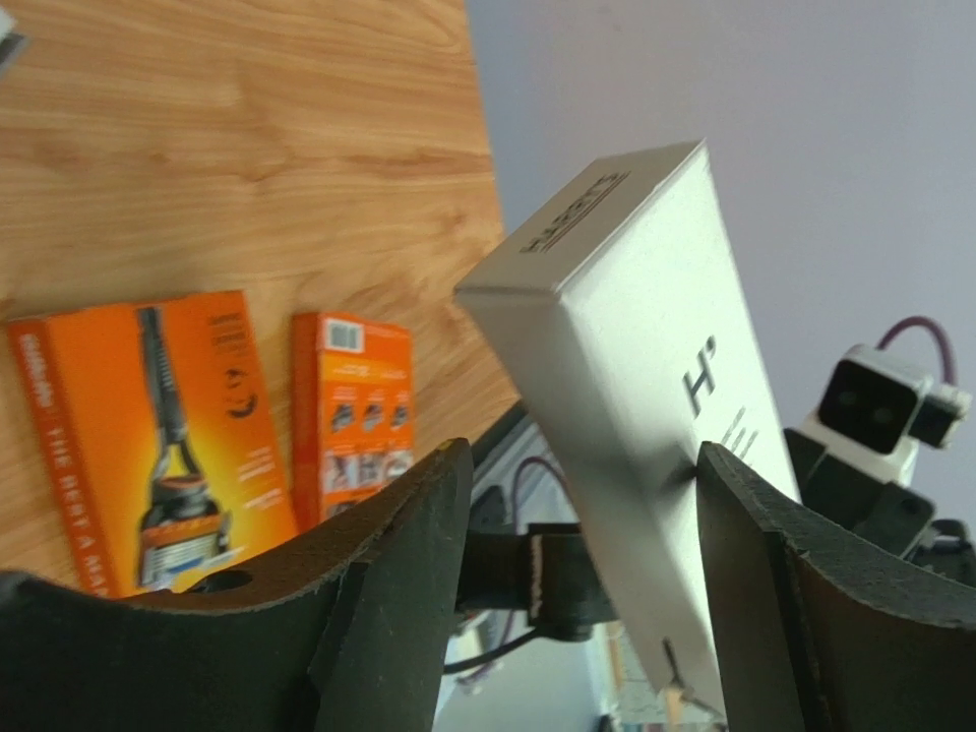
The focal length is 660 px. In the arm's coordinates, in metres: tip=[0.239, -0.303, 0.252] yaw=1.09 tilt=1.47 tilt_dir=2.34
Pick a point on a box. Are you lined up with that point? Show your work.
Box: pixel (141, 372)
Spot straight below the gripper: (583, 456)
Error right in the image ≈ 0.052 m, ignoring height (the point only appears left of the landing spot because of the viewpoint)
Error up in the image ≈ 0.062 m
Image right, in the arm's axes = (cos(yaw), sin(yaw)) = (cos(1.09), sin(1.09)) = (0.462, 0.887)
Image up, in the arm's axes = (-sin(yaw), cos(yaw)) = (-0.887, 0.462)
Move = error right · image right + error up · image up = 0.052 · (0.462, 0.887) + 0.062 · (-0.887, 0.462) = (-0.031, 0.075) m
Goal = tip + move = (0.239, -0.303) + (-0.031, 0.075) = (0.208, -0.228) m
Distance to move = √((-0.031)² + 0.075²) = 0.081 m
Lined up (within 0.02 m)? 0.081 ≥ 0.02, so no
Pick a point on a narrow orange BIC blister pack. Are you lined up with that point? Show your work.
Narrow orange BIC blister pack: pixel (354, 405)
Spot straight below the gripper: (583, 456)
Error right in the image ≈ 0.191 m, ignoring height (the point only appears left of the landing spot because of the viewpoint)
Error up in the image ≈ 0.090 m
Image right, in the arm's axes = (cos(yaw), sin(yaw)) = (cos(1.09), sin(1.09)) = (0.462, 0.887)
Image up, in the arm's axes = (-sin(yaw), cos(yaw)) = (-0.887, 0.462)
Move = error right · image right + error up · image up = 0.191 · (0.462, 0.887) + 0.090 · (-0.887, 0.462) = (0.008, 0.211) m
Goal = tip + move = (0.239, -0.303) + (0.008, 0.211) = (0.247, -0.092) m
Distance to move = √(0.008² + 0.211²) = 0.211 m
Lined up (within 0.02 m)? 0.211 ≥ 0.02, so no
